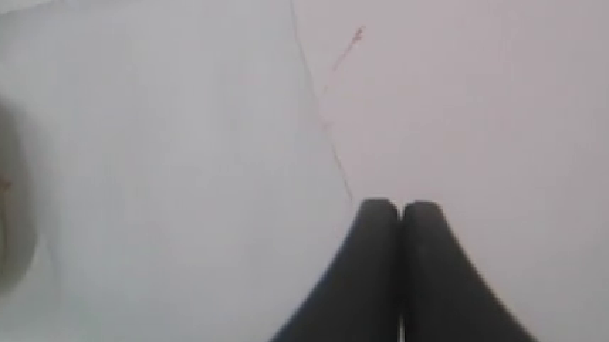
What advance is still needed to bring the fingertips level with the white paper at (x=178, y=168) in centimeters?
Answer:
12.3
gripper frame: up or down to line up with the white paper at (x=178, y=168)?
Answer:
down
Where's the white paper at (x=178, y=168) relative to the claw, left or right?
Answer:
left
